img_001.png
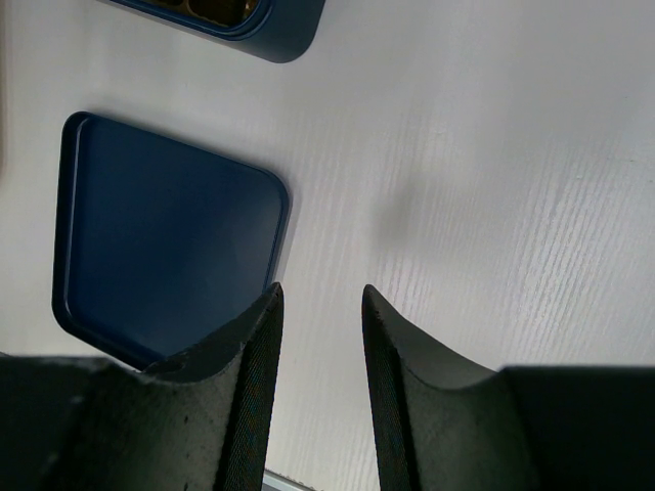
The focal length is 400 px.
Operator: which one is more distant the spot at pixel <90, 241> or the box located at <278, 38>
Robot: The spot at pixel <90, 241>
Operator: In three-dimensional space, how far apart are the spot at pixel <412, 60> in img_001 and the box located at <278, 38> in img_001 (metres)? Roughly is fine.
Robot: 0.07 m
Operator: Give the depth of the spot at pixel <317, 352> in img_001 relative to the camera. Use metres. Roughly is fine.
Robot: 0.27 m
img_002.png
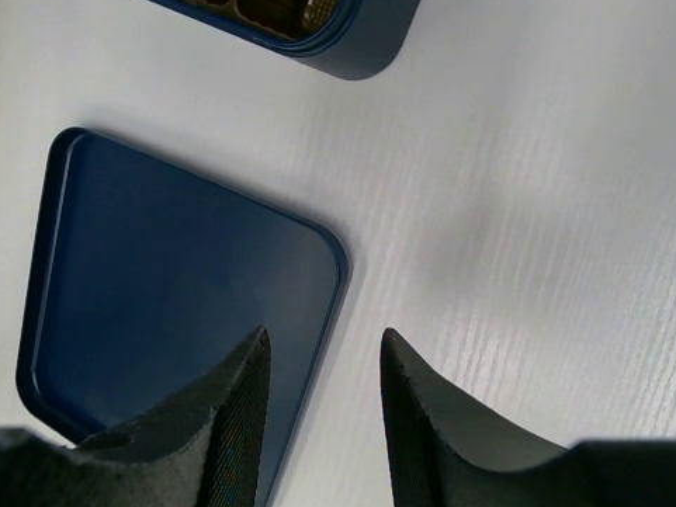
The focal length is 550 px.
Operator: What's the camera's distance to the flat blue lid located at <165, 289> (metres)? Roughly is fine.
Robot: 0.30 m
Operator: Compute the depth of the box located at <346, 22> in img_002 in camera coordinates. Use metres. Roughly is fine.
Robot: 0.18 m
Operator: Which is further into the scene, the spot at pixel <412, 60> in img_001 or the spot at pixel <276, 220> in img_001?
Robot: The spot at pixel <276, 220> in img_001
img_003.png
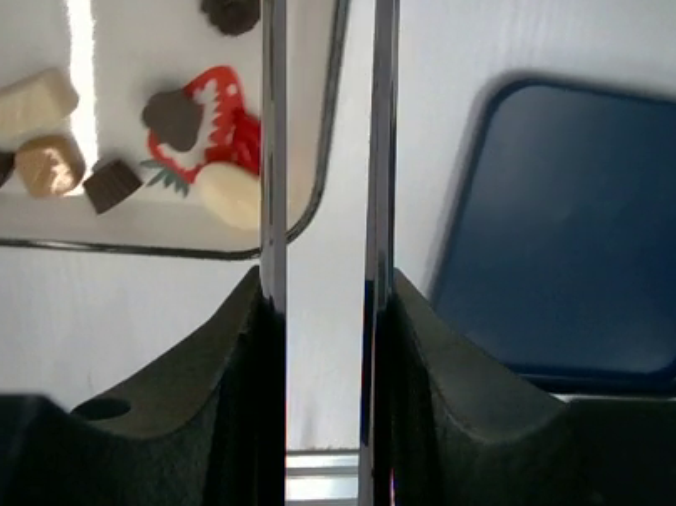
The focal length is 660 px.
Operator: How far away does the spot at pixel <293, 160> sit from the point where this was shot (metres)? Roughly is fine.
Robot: 0.32 m
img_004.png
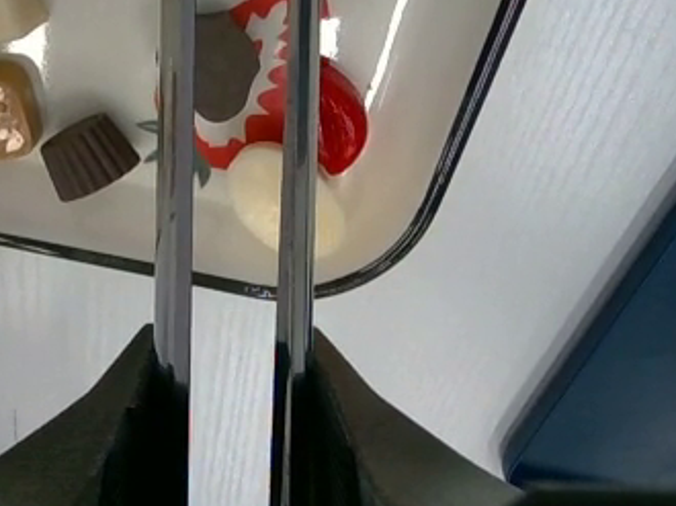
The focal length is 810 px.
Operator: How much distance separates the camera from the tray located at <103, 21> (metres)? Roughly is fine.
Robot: 0.21 m
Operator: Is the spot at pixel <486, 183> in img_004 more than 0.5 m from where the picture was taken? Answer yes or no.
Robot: No
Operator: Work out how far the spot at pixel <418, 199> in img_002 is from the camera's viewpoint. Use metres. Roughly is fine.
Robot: 0.24 m
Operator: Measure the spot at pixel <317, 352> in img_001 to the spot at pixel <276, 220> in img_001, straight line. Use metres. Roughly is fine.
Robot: 0.09 m
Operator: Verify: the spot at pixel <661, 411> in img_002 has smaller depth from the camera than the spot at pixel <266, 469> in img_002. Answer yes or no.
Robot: Yes
